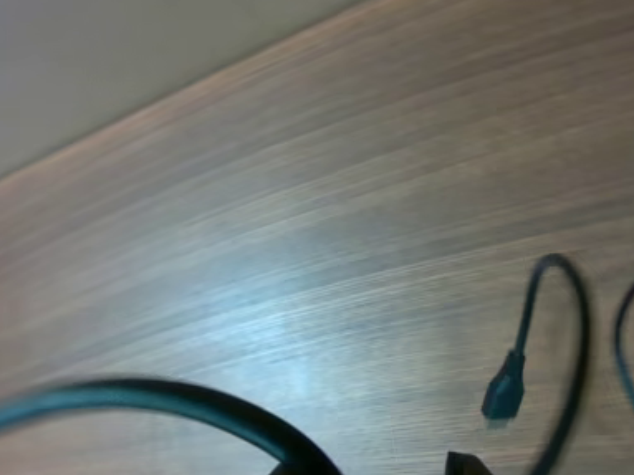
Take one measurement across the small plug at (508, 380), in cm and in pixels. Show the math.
Actual size ≈ 4.9 cm
Endpoints: (495, 421), (518, 353)
Apparent size = √((518 − 495)² + (421 − 353)²) = 72 px
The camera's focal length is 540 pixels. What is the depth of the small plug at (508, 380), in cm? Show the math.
Depth = focal length × actual size / apparent size = 540 × 4.9 / 72 = 36.8 cm
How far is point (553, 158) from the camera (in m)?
0.374
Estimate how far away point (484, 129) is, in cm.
39.7
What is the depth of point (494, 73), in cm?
39.8
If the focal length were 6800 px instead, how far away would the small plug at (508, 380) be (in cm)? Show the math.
Depth = focal length × actual size / apparent size = 6800 × 4.9 / 72 = 462.8 cm
